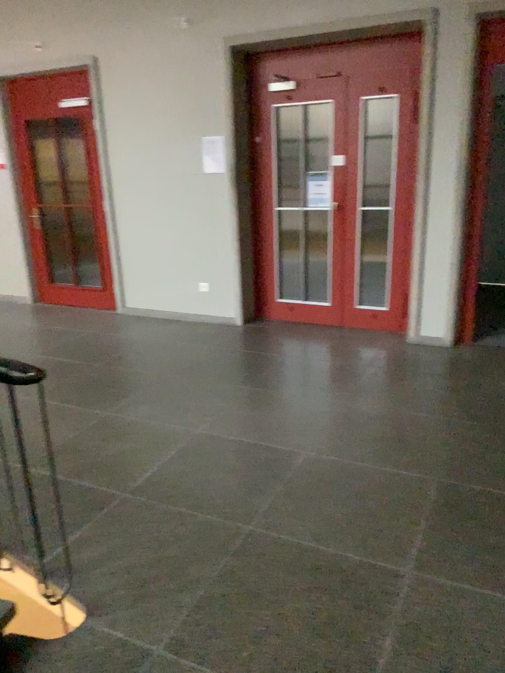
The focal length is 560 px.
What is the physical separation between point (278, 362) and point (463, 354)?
143 cm

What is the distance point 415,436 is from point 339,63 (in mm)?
3109

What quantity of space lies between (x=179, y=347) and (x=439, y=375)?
6.90ft

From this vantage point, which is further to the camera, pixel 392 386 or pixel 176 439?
pixel 392 386

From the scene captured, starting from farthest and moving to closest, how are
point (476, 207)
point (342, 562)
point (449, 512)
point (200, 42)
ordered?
point (200, 42) > point (476, 207) > point (449, 512) > point (342, 562)

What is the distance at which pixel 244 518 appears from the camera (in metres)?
2.46

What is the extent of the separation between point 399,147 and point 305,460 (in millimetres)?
2779

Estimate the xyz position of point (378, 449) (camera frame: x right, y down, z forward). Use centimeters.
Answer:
(68, 65, 298)

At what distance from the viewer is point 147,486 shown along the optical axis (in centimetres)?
273

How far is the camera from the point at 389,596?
6.51 ft

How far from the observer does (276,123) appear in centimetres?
491

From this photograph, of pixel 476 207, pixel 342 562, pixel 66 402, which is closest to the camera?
pixel 342 562

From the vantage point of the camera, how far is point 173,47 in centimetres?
477

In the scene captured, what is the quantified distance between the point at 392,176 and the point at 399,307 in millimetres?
1109

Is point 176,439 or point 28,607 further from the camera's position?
point 176,439

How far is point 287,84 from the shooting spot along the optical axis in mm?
4746

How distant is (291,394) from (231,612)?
1899mm

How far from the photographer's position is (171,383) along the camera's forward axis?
13.0 feet

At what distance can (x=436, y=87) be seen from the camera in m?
4.03

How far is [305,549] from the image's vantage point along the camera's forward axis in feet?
7.35

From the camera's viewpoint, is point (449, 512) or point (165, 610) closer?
point (165, 610)

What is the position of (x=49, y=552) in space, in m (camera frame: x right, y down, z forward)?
(-0.84, 0.93, 2.31)

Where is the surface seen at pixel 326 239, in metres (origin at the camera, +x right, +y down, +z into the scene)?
(0.67, -0.81, 4.99)
